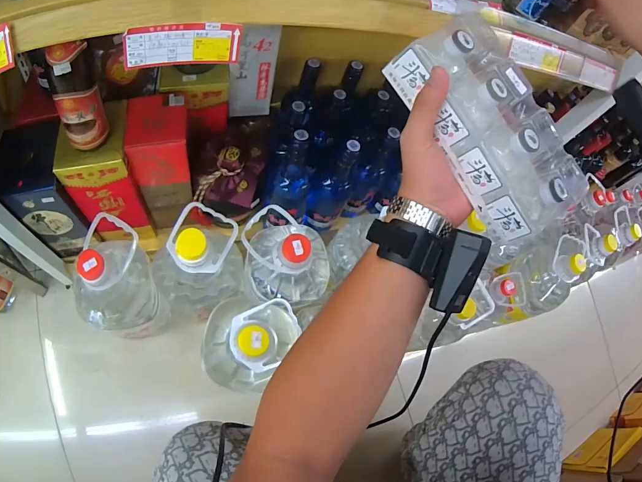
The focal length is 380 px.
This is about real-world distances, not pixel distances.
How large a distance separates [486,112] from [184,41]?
0.801ft

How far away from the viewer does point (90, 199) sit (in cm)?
50.7

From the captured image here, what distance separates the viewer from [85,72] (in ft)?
1.145

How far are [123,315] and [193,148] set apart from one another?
30.3cm

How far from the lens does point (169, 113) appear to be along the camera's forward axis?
1.502 ft

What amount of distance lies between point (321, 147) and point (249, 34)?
0.279m

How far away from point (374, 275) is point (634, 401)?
1236 mm

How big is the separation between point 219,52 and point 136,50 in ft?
0.222

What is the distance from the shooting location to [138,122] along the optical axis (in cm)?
49.7

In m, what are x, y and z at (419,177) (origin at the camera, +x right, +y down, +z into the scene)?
(0.082, -0.052, 0.304)

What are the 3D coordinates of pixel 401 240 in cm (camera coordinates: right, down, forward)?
(6.6, 0.0, 30.6)

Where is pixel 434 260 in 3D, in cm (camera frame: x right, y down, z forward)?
(9.5, 1.7, 30.8)

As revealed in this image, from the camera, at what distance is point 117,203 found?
0.547 metres

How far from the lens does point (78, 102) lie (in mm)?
356

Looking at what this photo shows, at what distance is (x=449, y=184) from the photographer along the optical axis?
0.307 metres

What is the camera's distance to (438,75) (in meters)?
0.259

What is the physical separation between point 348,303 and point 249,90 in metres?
0.449

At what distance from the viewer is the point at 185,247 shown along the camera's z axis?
48.9 cm
